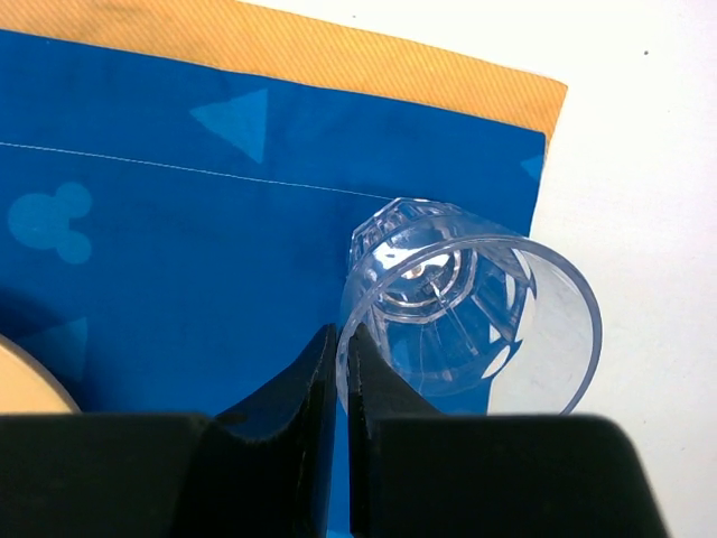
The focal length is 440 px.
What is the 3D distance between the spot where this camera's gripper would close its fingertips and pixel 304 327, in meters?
0.08

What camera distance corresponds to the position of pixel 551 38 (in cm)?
21.1

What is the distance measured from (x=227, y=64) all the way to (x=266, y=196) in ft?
0.19

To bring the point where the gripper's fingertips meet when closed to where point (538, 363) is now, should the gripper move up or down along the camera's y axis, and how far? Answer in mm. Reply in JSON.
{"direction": "down", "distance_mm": 33}

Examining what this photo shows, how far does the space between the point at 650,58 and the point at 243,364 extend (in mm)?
259

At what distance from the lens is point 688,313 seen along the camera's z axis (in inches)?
10.73

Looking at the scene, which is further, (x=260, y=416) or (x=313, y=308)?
(x=313, y=308)

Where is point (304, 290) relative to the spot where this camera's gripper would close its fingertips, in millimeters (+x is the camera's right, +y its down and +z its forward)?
(-23, -10, 71)

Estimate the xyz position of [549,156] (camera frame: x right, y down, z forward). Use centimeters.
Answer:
(9.7, -5.9, 22.6)

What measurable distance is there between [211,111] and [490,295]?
0.525 ft

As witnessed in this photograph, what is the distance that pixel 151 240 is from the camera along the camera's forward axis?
0.20 meters

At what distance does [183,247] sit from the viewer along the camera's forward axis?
20.4 centimetres

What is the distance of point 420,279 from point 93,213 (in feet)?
0.50

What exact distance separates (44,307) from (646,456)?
0.37 metres

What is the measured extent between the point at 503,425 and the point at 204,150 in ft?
0.63

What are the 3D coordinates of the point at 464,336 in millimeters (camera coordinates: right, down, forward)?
(54, 34, 233)

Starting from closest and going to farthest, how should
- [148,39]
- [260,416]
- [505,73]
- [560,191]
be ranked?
[260,416] → [148,39] → [505,73] → [560,191]

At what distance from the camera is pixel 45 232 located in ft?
0.63

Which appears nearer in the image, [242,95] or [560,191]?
[242,95]

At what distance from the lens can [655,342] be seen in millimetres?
273

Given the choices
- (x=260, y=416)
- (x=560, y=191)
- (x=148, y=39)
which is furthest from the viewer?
(x=560, y=191)

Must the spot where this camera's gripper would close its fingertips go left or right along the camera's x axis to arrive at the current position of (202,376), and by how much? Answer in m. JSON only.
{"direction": "left", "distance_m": 0.075}

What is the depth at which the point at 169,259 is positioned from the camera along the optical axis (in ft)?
0.67

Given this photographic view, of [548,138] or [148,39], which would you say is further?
[548,138]

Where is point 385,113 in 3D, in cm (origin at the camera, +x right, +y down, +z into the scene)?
(1.2, -7.3, 20.4)

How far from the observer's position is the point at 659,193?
24.4 centimetres

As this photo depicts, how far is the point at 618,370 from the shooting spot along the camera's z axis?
27.3 centimetres
